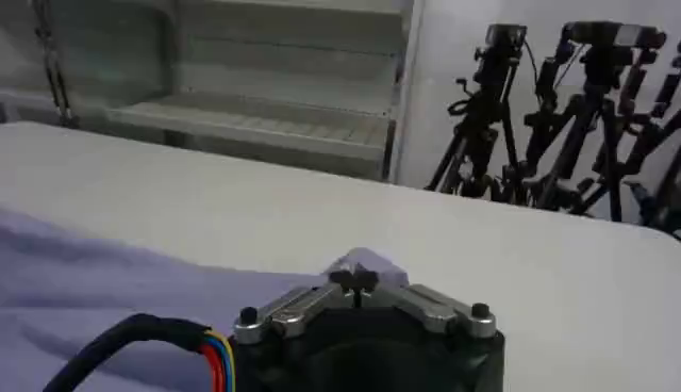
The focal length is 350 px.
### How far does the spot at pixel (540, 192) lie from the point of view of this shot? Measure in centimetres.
101.8 centimetres

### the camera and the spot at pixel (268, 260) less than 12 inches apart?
no

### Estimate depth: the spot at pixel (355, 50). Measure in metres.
1.217 metres

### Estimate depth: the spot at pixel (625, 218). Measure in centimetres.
120.5 centimetres

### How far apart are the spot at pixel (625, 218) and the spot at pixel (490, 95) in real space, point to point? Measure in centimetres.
71.1 centimetres

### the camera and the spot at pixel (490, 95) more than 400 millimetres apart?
yes

